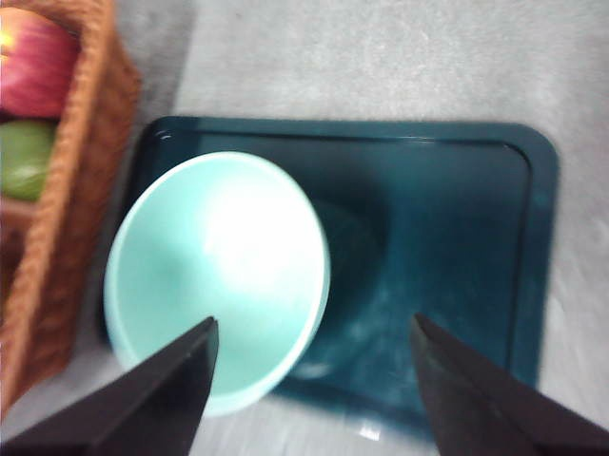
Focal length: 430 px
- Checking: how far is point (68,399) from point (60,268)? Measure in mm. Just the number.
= 97
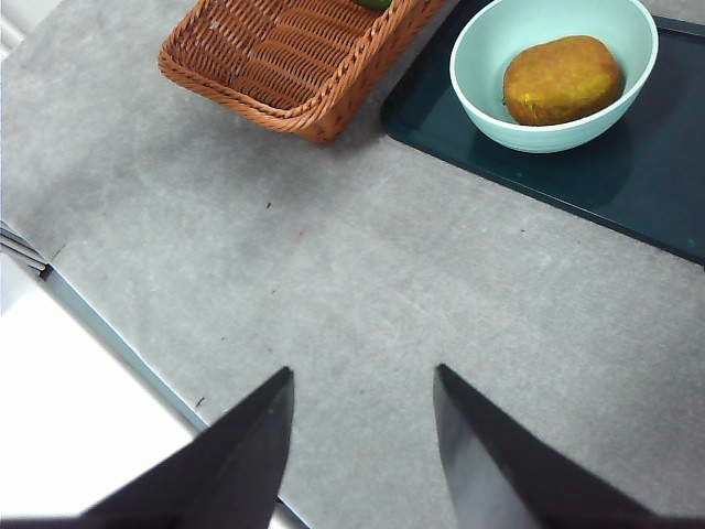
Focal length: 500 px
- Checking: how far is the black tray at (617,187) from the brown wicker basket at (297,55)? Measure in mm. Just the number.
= 294
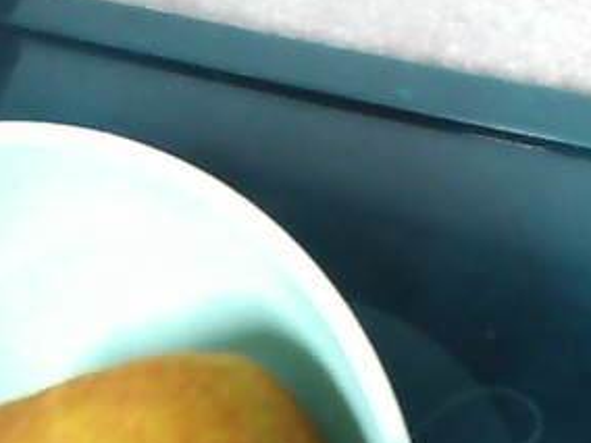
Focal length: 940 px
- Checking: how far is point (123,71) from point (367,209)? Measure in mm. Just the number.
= 62
